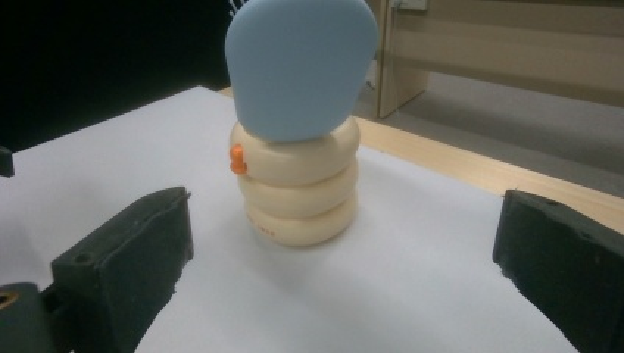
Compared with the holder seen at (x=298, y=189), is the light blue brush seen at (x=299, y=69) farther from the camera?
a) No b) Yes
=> a)
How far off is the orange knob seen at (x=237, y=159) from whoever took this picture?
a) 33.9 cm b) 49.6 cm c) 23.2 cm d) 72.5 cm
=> c)
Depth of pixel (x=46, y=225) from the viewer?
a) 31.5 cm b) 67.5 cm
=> a)
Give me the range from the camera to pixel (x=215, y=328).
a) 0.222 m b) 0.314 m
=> a)
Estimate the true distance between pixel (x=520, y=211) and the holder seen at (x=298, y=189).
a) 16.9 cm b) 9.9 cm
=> a)
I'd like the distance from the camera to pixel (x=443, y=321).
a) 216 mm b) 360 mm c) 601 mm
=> a)
